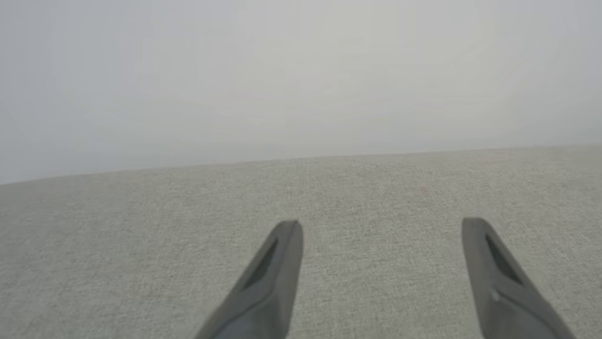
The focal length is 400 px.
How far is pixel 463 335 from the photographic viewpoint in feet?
0.652

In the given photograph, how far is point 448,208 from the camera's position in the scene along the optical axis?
0.962ft

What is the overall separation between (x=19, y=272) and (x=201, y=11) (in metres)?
0.322

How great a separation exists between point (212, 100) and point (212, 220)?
26.6 centimetres

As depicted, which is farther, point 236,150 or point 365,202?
point 236,150

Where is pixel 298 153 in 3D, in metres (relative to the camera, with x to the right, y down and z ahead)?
(-0.001, -0.023, 0.585)

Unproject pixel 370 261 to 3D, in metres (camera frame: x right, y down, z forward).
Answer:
(0.044, 0.058, 0.253)

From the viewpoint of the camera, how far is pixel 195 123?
0.562 meters

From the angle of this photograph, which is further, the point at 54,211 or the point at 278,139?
the point at 278,139

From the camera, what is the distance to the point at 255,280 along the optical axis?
0.289 feet

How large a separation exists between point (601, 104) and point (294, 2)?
0.489 metres

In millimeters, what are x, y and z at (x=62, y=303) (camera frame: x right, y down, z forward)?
(-134, 76, 261)

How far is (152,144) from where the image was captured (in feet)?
1.897

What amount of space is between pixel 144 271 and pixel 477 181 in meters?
0.255

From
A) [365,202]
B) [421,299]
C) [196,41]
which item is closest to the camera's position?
[421,299]

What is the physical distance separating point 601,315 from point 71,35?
1.876ft

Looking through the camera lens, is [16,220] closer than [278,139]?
Yes

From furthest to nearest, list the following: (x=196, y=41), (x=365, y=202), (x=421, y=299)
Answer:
1. (x=196, y=41)
2. (x=365, y=202)
3. (x=421, y=299)

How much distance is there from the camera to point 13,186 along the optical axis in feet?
1.379

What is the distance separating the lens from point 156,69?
0.527m

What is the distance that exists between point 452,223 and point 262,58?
337 mm

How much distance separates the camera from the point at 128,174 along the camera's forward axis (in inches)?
16.24

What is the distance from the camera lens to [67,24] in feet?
1.646
